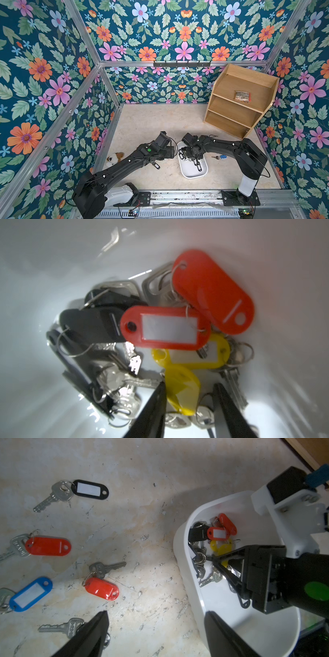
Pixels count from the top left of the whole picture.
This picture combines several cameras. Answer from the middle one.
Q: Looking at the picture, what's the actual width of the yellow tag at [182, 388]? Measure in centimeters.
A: 2.2 centimeters
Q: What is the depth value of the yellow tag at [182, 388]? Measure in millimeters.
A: 85 millimeters
